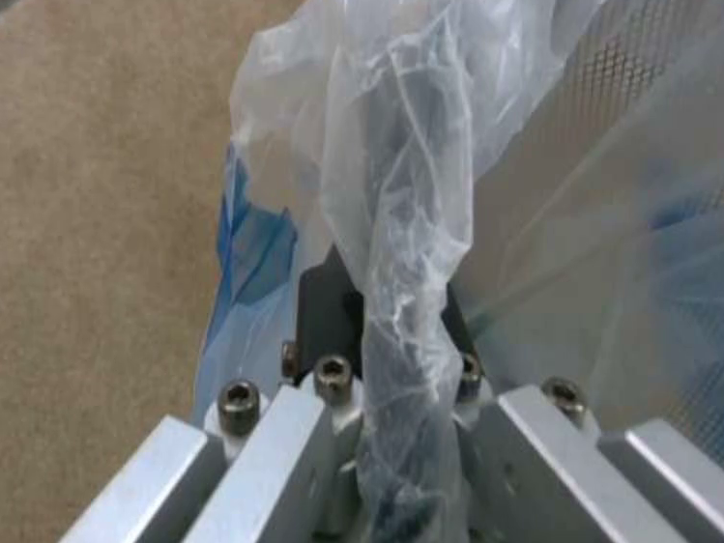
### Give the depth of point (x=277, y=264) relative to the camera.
17.6 cm

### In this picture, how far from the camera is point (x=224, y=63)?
45.4 cm

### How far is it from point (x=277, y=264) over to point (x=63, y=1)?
41.0 cm

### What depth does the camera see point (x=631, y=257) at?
20.2 cm

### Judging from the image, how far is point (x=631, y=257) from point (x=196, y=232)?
31.9 cm

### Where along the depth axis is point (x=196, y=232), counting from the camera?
39.5 cm

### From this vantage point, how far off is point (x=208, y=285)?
38.3 cm

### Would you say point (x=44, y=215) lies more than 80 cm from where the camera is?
Nope

